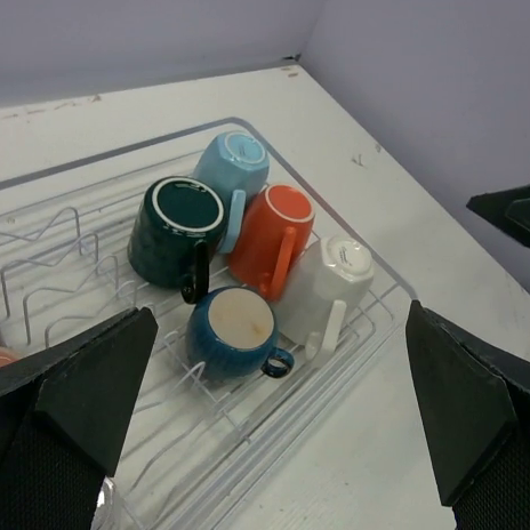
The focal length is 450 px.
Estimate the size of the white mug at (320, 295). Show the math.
Real size: about 12.7 cm
Endpoints: (295, 342), (352, 238)
Size in pixels = sqrt((352 - 295)^2 + (342 - 238)^2) = 119 px
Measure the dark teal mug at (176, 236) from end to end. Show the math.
Real size: about 11.5 cm
Endpoints: (163, 286), (192, 178)
Size in pixels = sqrt((192 - 163)^2 + (286 - 178)^2) = 112 px
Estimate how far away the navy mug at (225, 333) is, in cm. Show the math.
Real size: about 8.2 cm
Endpoints: (187, 335), (278, 331)
Size in pixels = sqrt((278 - 187)^2 + (335 - 331)^2) = 91 px
Distance from the camera = focal length * real size / size in pixels = 450 * 8.2 / 91 = 40.5 cm
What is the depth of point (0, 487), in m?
0.076
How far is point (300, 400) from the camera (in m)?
0.479
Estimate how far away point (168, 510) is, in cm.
37.2
